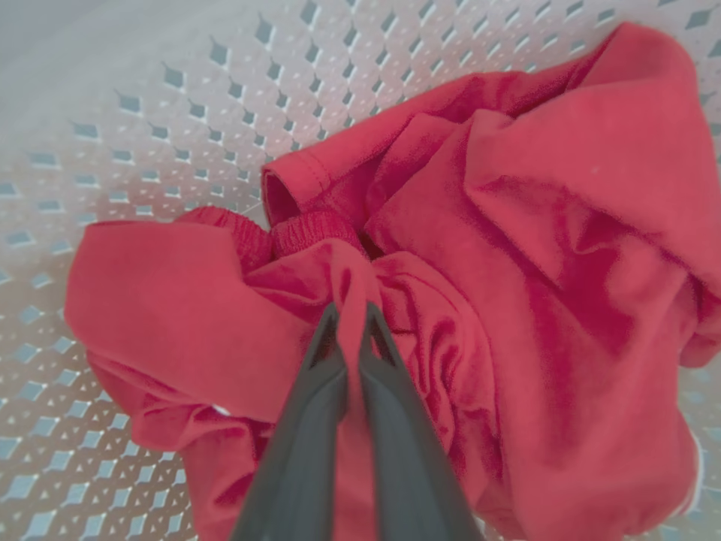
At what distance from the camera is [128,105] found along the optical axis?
93 millimetres

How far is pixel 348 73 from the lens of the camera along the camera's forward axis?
121mm

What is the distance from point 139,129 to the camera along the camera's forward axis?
104 mm

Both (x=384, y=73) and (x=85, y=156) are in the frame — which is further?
(x=384, y=73)

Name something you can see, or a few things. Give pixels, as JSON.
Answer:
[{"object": "red clothing", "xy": [554, 225]}]

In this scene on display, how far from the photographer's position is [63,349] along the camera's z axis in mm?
145

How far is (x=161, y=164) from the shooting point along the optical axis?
0.122m

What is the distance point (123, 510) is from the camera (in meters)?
0.149

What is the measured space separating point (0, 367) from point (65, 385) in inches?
1.10

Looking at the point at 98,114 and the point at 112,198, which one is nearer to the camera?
the point at 98,114

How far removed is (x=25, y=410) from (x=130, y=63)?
0.415ft

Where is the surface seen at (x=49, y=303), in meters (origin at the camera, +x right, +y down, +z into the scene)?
(-0.118, 0.013, 0.136)

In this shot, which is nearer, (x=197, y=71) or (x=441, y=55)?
(x=197, y=71)

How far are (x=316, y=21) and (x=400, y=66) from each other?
0.042 metres

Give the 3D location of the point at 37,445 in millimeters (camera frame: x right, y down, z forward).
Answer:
(-116, 63, 127)

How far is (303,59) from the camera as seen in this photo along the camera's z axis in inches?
4.20

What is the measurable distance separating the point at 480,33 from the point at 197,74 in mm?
93

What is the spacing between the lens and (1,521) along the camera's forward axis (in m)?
0.107
